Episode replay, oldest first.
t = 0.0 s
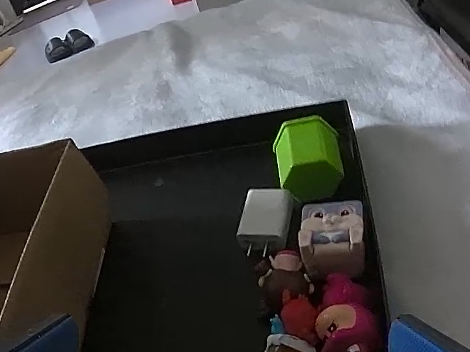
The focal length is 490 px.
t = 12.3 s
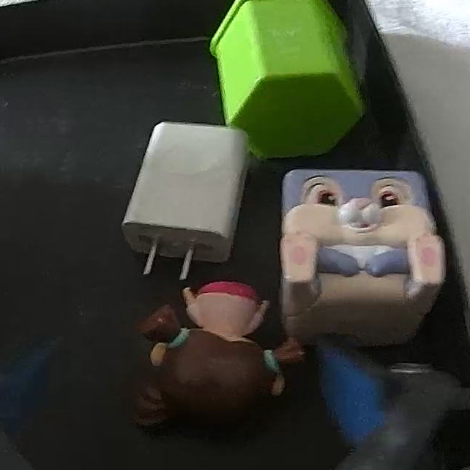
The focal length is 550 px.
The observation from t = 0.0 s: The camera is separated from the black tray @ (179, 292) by 32.9 cm.
